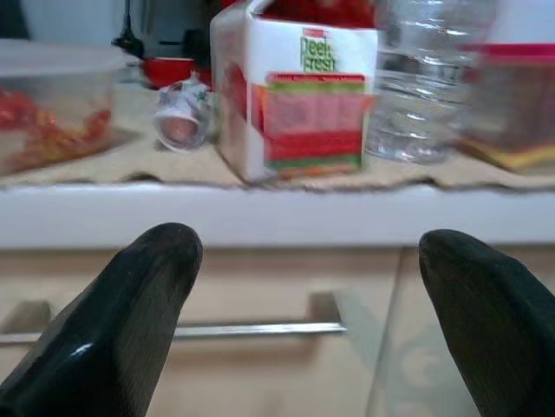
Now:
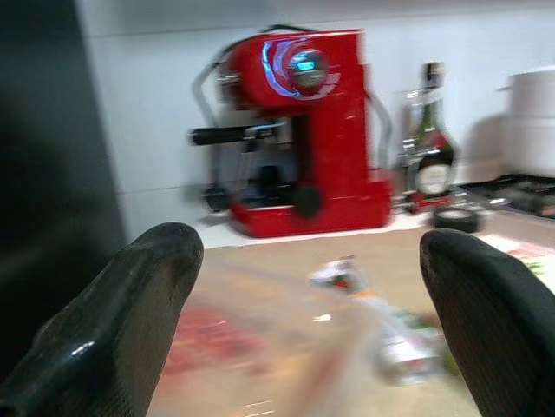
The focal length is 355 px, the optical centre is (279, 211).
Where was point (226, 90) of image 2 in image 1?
out of view
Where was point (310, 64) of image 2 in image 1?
out of view
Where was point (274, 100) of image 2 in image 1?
out of view
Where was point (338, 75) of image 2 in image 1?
out of view
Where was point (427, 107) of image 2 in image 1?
out of view
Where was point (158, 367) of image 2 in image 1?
on the gripper
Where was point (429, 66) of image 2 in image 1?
out of view
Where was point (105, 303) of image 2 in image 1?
on the gripper
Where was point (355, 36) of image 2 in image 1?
out of view
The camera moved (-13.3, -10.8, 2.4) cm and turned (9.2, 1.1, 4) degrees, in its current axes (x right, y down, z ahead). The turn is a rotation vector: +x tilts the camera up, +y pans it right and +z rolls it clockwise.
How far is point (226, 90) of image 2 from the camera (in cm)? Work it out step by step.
In image 1: out of view, so can't triangulate
Estimated depth ≈ 51.5 cm
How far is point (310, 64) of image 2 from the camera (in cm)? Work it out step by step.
In image 1: out of view, so can't triangulate
Estimated depth ≈ 47.6 cm
